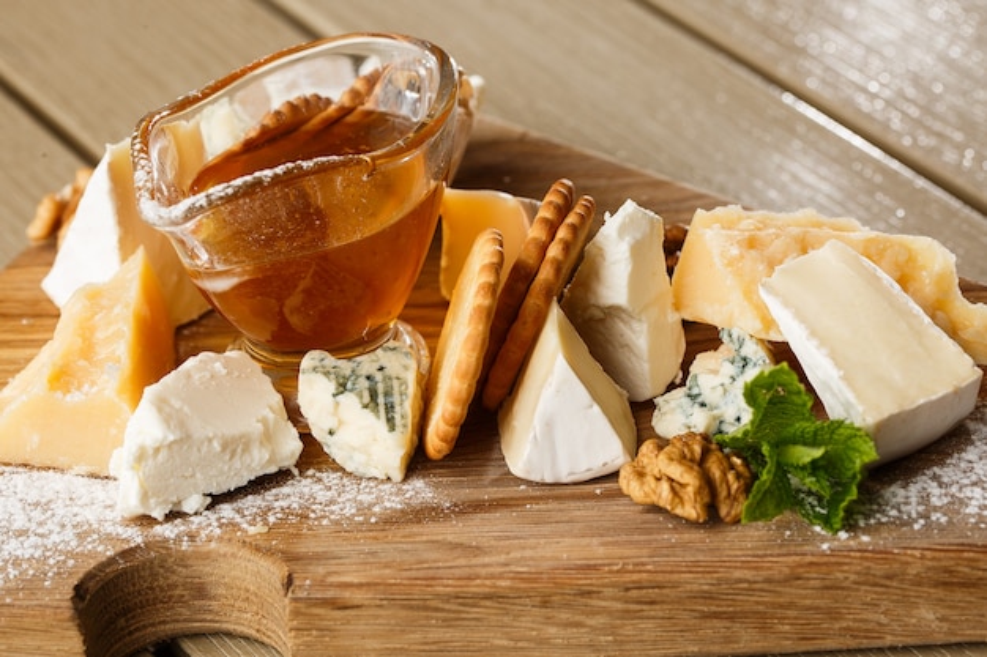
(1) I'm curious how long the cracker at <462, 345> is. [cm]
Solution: 6.1 centimetres
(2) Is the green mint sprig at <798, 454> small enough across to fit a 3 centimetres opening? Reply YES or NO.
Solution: NO
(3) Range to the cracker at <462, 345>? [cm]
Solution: 53.4 centimetres
